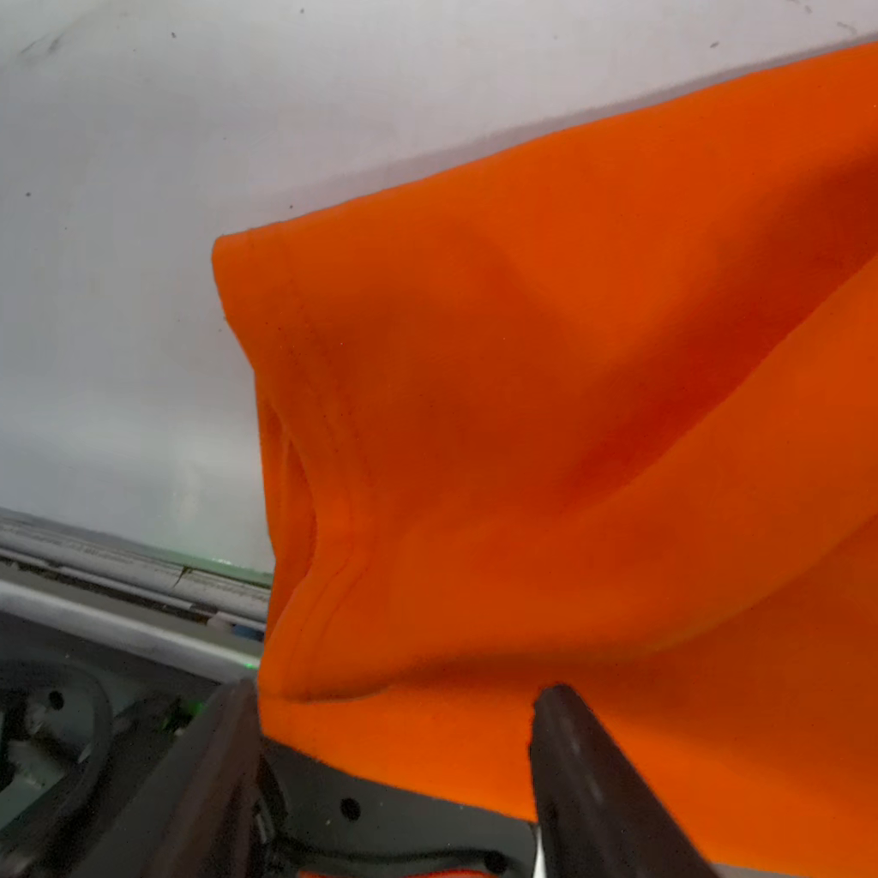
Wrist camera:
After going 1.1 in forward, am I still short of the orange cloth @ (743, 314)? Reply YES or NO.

YES

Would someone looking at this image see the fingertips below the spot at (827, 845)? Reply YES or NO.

NO.

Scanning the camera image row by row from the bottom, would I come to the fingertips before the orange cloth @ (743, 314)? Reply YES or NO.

YES.

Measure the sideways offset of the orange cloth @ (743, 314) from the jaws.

Around 3.0 in to the right.

